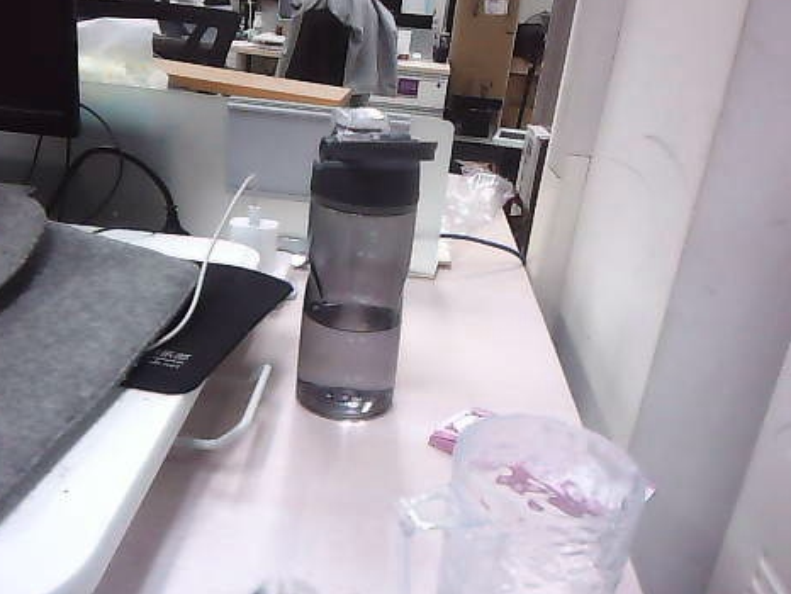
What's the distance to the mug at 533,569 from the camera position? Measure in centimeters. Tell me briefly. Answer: The mug at 533,569 sits 29.8 centimeters from the camera.
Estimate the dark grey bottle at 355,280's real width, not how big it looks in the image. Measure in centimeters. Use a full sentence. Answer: To fit around the dark grey bottle at 355,280, the fingers should spread 6.3 centimeters.
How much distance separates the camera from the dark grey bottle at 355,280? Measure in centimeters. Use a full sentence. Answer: The dark grey bottle at 355,280 lies at roughly 49.5 centimeters from the camera.
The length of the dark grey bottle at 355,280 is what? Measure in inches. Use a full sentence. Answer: At its longest, the dark grey bottle at 355,280 measures roughly 7.5 inches.
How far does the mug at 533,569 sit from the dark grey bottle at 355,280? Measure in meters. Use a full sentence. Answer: The real-world distance between the dark grey bottle at 355,280 and the mug at 533,569 is approximately 0.240 meters.
